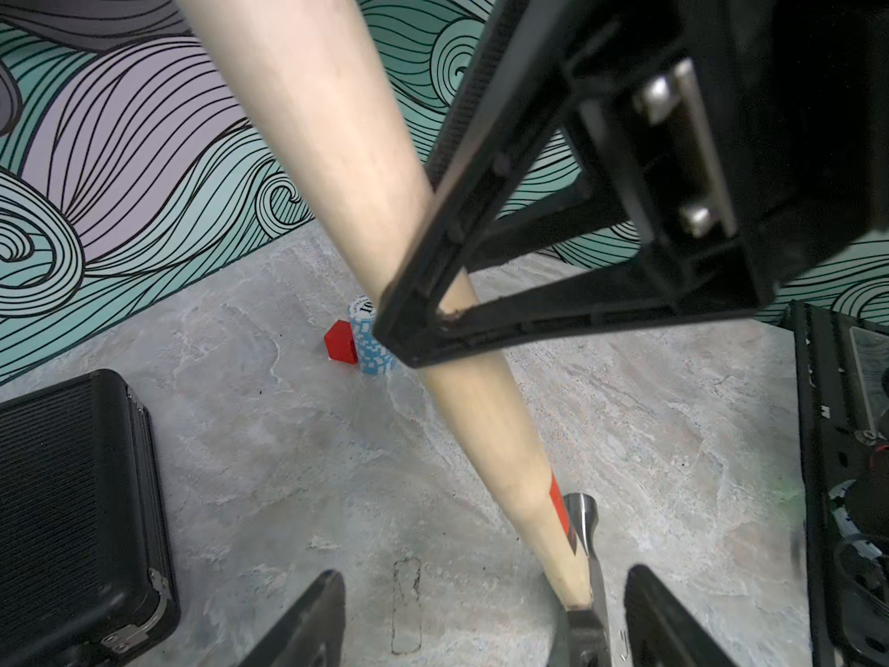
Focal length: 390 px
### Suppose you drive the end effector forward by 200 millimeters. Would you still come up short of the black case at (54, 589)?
no

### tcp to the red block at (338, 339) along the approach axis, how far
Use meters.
Estimated 0.315 meters.

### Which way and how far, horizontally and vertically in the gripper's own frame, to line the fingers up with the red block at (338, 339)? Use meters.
The in-plane displacement from the gripper axis to the red block at (338, 339) amounts to 0.155 meters to the left and 0.084 meters down.

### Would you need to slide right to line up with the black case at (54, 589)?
no

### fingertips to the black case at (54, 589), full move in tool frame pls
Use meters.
You'd move 0.236 meters to the left, 0.115 meters down and 0.075 meters forward.

